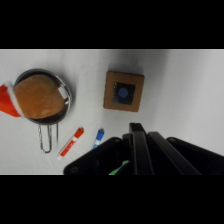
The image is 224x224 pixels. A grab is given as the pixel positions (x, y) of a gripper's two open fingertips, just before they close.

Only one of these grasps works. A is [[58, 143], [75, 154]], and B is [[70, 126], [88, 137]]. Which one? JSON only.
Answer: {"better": "A", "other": "off_balance"}

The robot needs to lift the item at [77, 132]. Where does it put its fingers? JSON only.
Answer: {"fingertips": [[65, 140], [75, 147]]}

